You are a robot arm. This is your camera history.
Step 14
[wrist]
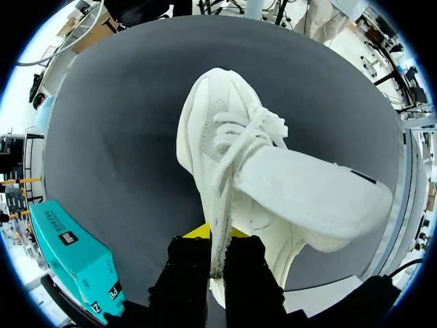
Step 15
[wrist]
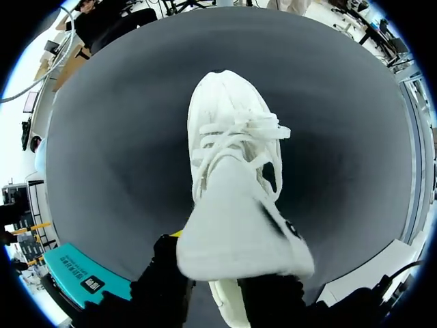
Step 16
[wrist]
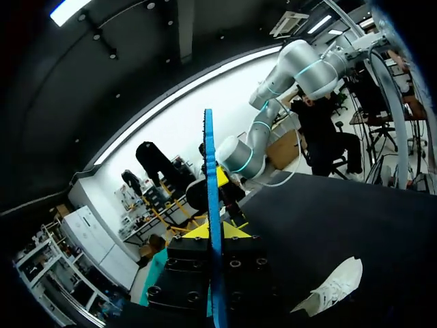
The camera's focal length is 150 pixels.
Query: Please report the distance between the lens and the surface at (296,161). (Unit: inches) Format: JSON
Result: {"result_in": 105.2}
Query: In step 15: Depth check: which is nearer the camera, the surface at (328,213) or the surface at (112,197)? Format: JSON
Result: {"result": "surface at (328,213)"}
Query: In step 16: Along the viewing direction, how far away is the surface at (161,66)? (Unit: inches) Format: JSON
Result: {"result_in": 96.2}
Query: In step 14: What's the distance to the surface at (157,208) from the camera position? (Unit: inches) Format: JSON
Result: {"result_in": 9.5}
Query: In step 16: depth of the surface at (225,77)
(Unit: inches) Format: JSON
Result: {"result_in": 123.0}
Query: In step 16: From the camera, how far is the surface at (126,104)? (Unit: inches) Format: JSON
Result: {"result_in": 98.5}
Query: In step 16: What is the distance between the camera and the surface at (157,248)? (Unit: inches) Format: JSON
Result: {"result_in": 109.6}
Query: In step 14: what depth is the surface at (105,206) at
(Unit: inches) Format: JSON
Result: {"result_in": 9.9}
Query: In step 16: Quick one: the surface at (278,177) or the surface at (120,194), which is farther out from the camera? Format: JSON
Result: {"result": "surface at (120,194)"}
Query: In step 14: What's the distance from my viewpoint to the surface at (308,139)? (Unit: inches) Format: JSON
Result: {"result_in": 8.7}
